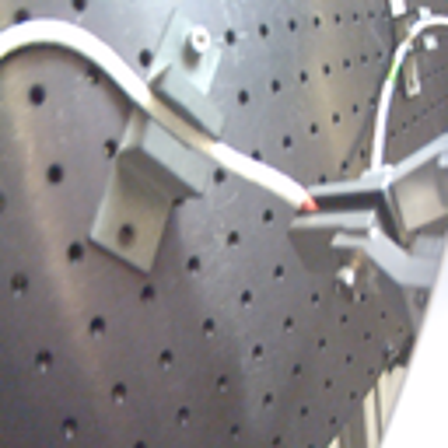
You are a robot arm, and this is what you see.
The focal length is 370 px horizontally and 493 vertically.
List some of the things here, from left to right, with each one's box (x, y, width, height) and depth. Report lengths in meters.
- white cable: [0, 21, 315, 189]; 0.119 m
- gray plastic bracket: [91, 10, 133, 263]; 0.137 m
- silver metal screw: [189, 24, 21, 32]; 0.163 m
- silver metal screw: [382, 343, 17, 21]; 0.283 m
- gray plastic bracket: [396, 7, 42, 91]; 0.301 m

